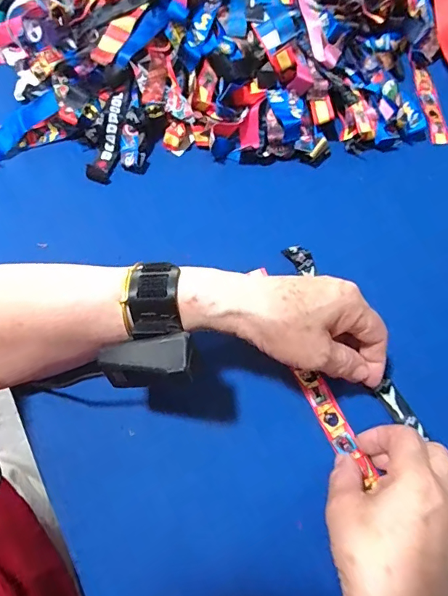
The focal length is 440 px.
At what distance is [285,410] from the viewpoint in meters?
0.372

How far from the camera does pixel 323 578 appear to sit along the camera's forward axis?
0.310 m

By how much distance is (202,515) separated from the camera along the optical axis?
345 mm

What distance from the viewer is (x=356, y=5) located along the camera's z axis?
1.620 feet

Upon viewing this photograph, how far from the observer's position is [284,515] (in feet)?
1.114

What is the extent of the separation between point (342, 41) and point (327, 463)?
42.1 centimetres

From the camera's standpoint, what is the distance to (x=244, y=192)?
1.583 feet

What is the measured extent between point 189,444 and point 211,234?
242 millimetres

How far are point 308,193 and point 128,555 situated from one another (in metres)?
0.384

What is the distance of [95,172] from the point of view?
44.1 cm

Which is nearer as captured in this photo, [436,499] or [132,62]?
[436,499]

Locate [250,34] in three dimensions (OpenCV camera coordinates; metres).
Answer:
(0.026, -0.269, 0.451)

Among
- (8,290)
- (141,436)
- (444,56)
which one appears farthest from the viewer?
(444,56)

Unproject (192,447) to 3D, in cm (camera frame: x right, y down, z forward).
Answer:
(-2.6, 12.5, 36.4)

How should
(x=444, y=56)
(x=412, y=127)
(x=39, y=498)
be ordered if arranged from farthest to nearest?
1. (x=444, y=56)
2. (x=412, y=127)
3. (x=39, y=498)

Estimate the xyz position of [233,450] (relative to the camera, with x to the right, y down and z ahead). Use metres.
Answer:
(0.008, 0.127, 0.363)

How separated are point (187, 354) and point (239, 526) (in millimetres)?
155

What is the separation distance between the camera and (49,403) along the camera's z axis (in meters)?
0.365

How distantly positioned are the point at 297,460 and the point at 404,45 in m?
0.486

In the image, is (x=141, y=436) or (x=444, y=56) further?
(x=444, y=56)

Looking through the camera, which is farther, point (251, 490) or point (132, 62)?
point (132, 62)

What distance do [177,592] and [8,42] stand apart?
0.582 m

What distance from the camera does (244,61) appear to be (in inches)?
17.59
